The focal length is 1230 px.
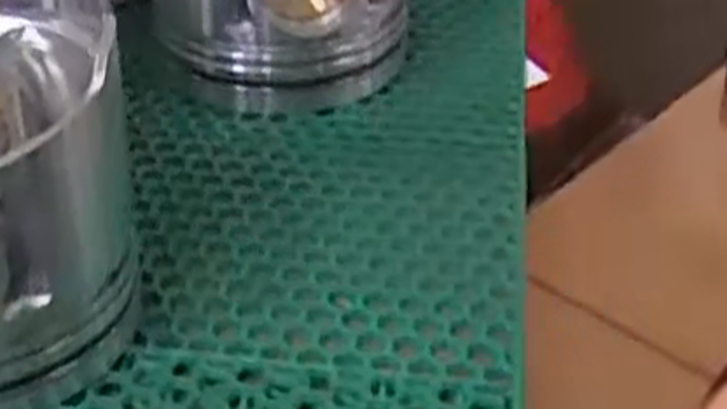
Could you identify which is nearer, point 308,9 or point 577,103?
point 308,9

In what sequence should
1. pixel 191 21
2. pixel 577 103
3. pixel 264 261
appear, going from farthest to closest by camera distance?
pixel 577 103 → pixel 191 21 → pixel 264 261

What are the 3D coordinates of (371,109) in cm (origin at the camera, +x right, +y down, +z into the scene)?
(0.3, -4.1, 52.2)

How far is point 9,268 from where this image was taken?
0.33 metres

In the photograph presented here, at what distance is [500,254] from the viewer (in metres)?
0.44

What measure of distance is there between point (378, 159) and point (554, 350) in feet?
2.60

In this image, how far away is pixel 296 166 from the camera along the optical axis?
48.1cm

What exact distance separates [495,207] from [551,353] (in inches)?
31.51

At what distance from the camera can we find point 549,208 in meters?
1.51

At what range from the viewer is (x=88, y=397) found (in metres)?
0.37

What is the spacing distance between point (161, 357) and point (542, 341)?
89.3cm

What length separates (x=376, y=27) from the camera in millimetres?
524

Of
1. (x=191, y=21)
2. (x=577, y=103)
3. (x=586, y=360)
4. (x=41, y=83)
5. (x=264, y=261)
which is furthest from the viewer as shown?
(x=577, y=103)

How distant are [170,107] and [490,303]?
17.5 cm

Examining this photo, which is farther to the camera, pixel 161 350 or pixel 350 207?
pixel 350 207

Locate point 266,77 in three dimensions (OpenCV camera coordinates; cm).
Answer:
(-4.0, -5.2, 50.2)

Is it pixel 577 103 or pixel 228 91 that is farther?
pixel 577 103

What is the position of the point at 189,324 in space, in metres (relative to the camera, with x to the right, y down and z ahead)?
(-0.057, 0.039, 0.403)

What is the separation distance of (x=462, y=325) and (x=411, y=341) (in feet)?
0.06

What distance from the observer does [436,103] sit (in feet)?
1.75

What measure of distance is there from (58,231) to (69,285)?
0.02m

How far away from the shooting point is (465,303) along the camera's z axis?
1.360 ft

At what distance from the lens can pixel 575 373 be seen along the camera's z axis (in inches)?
48.77
